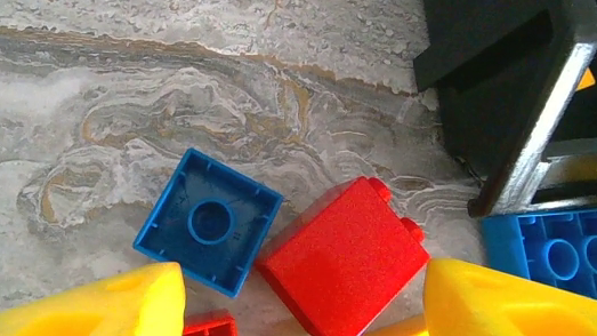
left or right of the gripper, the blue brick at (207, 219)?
Left
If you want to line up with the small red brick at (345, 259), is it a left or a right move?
Right
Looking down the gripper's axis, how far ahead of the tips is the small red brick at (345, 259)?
1 in
